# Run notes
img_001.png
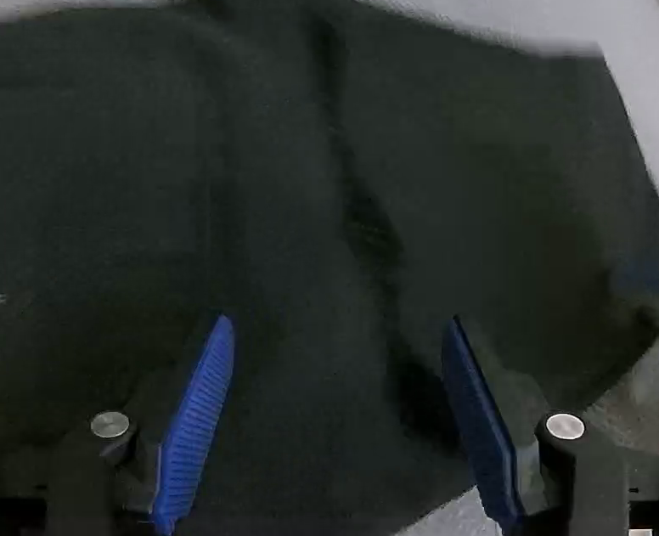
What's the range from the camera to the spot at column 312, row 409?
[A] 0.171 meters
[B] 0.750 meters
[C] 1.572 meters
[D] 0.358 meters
A
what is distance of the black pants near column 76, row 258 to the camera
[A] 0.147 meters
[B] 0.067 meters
A
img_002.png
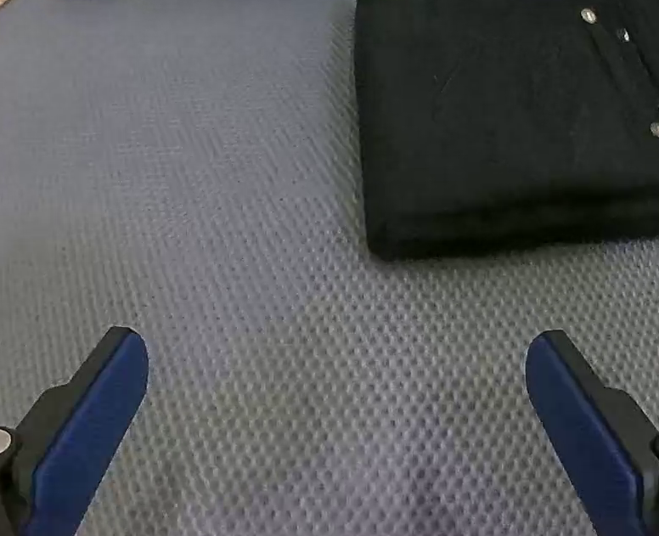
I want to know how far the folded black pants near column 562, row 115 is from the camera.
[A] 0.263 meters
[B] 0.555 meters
A
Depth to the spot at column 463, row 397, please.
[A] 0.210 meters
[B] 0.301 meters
A
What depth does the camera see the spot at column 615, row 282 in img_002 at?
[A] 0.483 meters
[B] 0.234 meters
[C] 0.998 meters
B
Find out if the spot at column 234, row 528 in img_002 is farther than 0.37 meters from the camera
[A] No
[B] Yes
A
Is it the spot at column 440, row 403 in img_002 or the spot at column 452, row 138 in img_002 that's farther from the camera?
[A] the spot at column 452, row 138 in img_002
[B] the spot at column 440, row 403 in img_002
A
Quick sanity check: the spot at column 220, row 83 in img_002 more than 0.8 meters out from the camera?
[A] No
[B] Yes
A
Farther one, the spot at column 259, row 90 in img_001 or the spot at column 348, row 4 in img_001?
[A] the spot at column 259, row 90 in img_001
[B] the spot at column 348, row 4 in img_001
B
